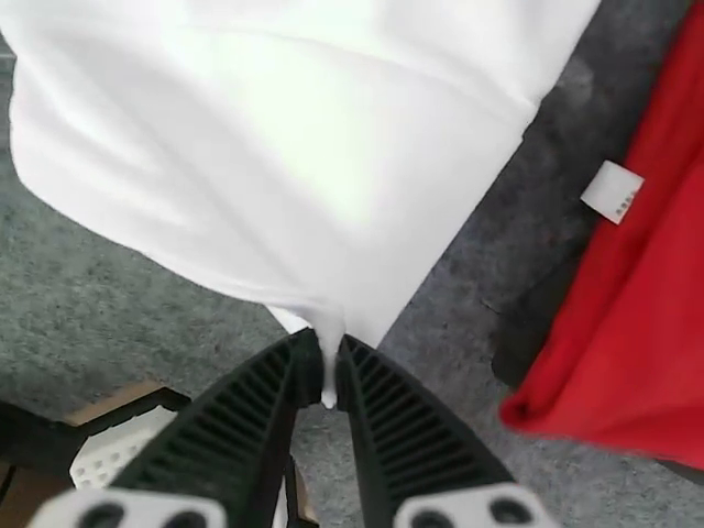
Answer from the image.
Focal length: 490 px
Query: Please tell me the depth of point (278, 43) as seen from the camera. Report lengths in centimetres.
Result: around 14.6cm
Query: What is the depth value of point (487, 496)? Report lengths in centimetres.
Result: around 7.5cm
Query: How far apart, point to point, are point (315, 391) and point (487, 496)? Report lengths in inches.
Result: around 2.3in
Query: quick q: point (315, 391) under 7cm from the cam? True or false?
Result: false
